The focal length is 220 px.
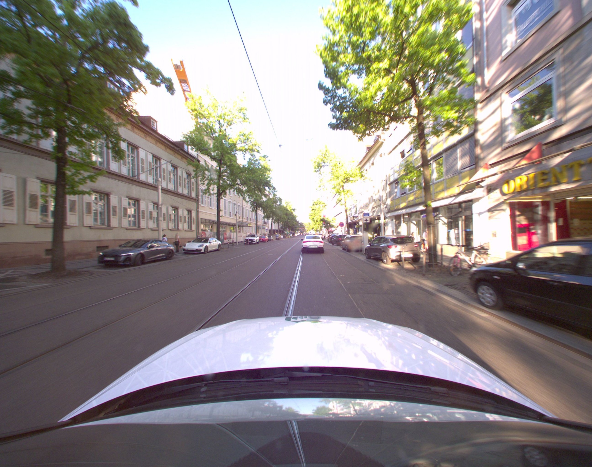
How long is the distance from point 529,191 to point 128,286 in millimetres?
14793

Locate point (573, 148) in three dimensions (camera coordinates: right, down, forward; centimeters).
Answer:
(727, -220, 590)

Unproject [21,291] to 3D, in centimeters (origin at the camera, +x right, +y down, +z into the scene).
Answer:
(-877, 186, 696)

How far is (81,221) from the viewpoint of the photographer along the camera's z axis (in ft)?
46.4

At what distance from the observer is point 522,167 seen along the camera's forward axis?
347 inches

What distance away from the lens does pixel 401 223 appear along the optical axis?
20348mm

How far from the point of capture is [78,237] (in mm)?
13920

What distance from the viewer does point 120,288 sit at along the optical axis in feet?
22.3

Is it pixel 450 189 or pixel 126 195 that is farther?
pixel 126 195

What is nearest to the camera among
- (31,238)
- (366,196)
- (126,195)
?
(31,238)

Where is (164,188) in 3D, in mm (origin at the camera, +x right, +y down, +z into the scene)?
(-13754, -4421, 22506)

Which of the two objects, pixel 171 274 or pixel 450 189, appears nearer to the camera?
pixel 171 274

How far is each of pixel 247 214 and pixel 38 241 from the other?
140 feet

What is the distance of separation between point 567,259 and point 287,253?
592 inches

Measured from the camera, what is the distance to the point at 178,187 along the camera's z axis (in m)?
24.9

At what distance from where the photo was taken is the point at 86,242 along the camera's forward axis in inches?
567

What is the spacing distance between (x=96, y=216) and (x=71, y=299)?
1317 centimetres

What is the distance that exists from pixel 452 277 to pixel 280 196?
57452 mm

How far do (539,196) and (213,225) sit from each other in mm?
34112

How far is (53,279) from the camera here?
336 inches

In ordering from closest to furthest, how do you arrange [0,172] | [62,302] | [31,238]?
[62,302] < [0,172] < [31,238]

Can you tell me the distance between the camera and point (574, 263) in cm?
318
